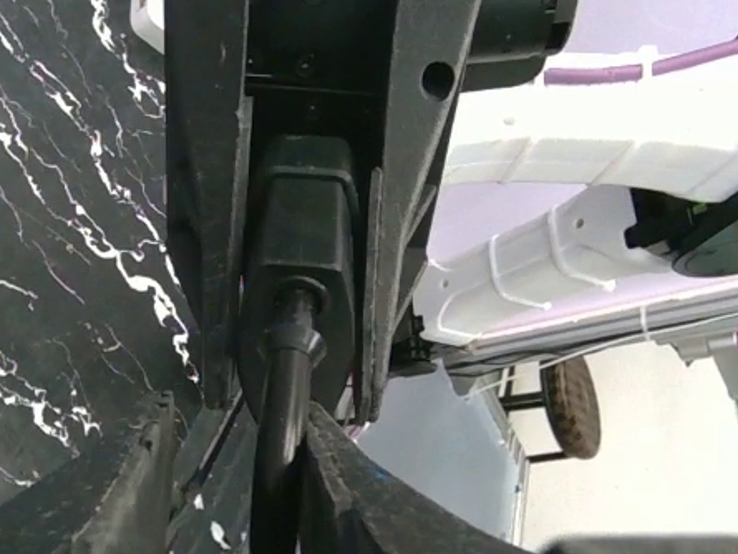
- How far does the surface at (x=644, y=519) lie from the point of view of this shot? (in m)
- The surface at (x=644, y=519) sits about 2.501 m away.
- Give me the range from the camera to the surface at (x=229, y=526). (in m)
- Its depth is about 0.535 m.
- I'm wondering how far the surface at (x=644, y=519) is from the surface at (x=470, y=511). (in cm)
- Close to 180.5 cm.
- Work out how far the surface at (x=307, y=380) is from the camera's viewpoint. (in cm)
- 13.6 cm, roughly.
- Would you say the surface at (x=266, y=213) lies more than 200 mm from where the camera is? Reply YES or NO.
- NO.
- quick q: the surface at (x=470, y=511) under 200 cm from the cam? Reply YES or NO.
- YES.
